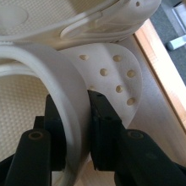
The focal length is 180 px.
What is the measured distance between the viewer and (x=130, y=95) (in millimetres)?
205

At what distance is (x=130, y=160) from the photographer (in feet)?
0.22

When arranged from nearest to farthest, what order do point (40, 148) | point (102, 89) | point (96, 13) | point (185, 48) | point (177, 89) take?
point (40, 148) → point (96, 13) → point (102, 89) → point (177, 89) → point (185, 48)

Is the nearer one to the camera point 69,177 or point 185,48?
point 69,177

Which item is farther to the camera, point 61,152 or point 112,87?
point 112,87

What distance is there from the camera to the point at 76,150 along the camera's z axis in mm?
80

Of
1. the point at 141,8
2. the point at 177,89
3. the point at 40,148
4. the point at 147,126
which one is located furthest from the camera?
the point at 177,89

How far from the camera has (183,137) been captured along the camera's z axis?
31.1 cm

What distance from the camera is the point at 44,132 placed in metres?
0.07

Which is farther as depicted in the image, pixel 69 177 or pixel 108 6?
pixel 108 6

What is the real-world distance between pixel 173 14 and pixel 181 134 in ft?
3.44

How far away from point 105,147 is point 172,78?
27.8cm

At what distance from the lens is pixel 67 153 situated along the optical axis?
80mm

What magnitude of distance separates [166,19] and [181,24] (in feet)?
0.35

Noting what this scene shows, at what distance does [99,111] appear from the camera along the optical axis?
0.288ft

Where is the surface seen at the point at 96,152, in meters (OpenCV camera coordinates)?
(0.001, 0.026, 0.082)

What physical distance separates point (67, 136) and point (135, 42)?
0.26 m

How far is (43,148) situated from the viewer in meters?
0.06

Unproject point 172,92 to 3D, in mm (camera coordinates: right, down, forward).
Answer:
(124, 0, 319)

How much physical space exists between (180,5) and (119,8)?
3.835 feet

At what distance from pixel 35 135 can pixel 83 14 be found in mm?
125

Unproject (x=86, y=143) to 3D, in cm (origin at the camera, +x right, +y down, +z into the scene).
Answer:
(-0.3, 2.3, 8.6)

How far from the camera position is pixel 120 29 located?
0.24m
